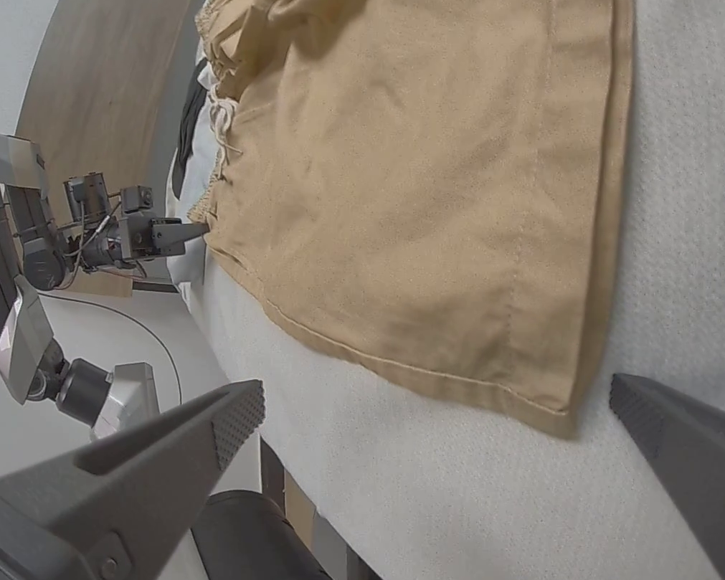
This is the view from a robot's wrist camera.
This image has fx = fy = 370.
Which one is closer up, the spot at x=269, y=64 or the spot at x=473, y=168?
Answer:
The spot at x=473, y=168 sits closer.
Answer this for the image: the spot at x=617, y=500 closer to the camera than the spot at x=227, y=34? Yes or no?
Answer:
yes
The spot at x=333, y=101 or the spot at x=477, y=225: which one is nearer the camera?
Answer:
That's the spot at x=477, y=225.
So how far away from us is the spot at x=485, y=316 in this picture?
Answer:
The spot at x=485, y=316 sits about 3.9 inches away.
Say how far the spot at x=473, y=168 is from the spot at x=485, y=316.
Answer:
I'd say 1.8 inches.
